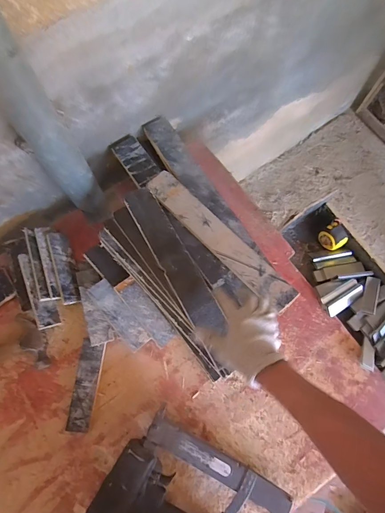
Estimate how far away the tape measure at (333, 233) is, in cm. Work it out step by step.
Edges: (322, 247), (344, 228)
Actual size: about 6.9 cm
Size in the image = sqrt((344 - 322)^2 + (247 - 228)^2) = 29 px
Focal length: about 330 px
Depth = focal length * actual size / size in the image = 330 * 6.9 / 29 = 78.5 cm
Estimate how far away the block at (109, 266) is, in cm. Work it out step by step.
Edges: (89, 248), (121, 282)
Actual size: about 10.3 cm
Size in the image = sqrt((121 - 89)^2 + (282 - 248)^2) = 47 px
Depth = focal length * actual size / size in the image = 330 * 10.3 / 47 = 72.3 cm
